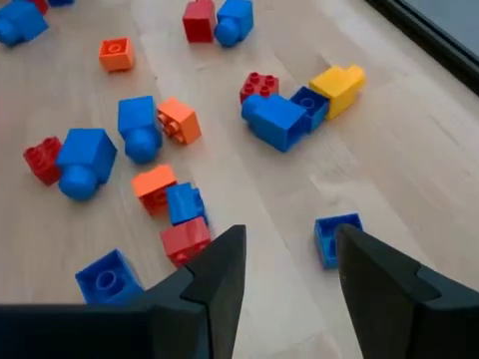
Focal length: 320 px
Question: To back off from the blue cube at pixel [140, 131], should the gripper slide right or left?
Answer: right

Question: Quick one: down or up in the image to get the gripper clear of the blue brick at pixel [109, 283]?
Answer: up

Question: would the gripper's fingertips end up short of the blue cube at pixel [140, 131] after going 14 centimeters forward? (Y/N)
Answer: Y

